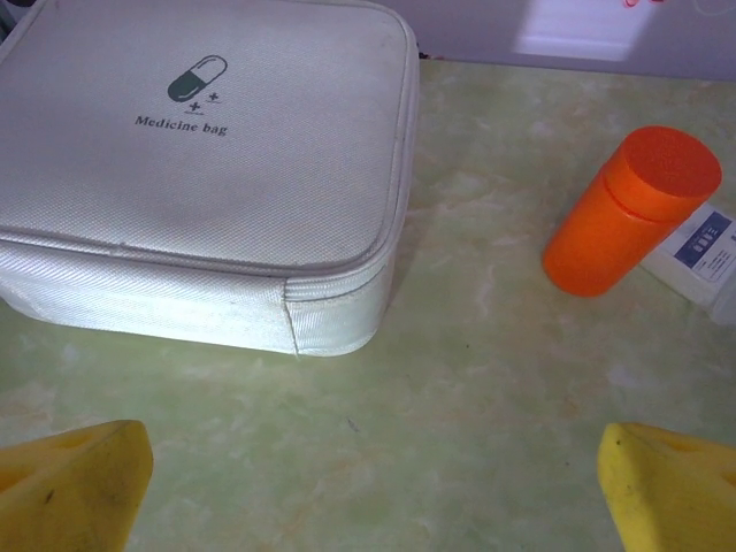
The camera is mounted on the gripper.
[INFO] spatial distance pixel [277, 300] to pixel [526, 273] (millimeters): 190
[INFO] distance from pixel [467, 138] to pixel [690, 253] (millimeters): 186
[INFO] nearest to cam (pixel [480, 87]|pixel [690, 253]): pixel [690, 253]
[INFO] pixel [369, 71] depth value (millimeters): 275
